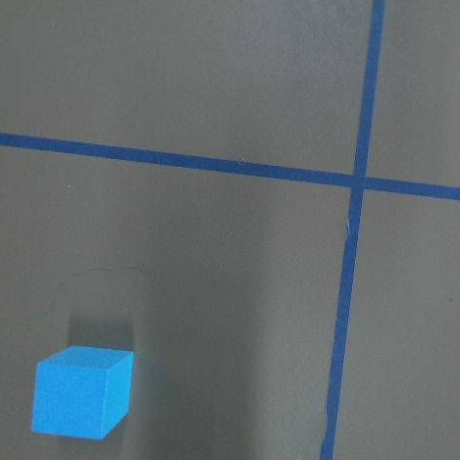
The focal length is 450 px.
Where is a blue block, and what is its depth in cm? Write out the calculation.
Position in the image: (83, 382)
Opposite edges: (36, 387), (128, 396)
Apparent size = sqrt((128 - 36)**2 + (396 - 387)**2) = 92 px
Real size ~ 6.7 cm
Distance = focal length * real size / apparent size = 450 * 6.7 / 92 = 32.8 cm
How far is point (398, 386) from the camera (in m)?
0.359
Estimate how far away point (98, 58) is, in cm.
36.7
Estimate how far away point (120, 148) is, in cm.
36.5
